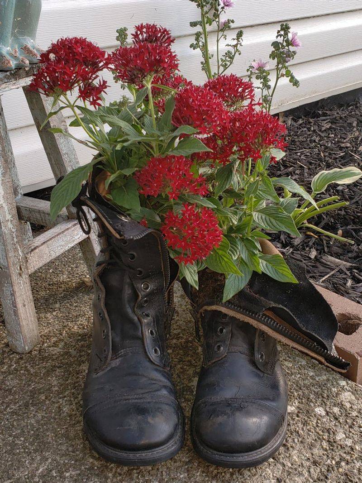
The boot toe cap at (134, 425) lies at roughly 78.0 cm from the camera.
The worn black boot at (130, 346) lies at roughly 84.9 cm from the camera.
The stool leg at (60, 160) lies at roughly 104.5 cm from the camera.
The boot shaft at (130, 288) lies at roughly 85.4 cm from the camera.
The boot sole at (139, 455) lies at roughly 77.4 cm from the camera.
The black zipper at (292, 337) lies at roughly 87.0 cm from the camera.
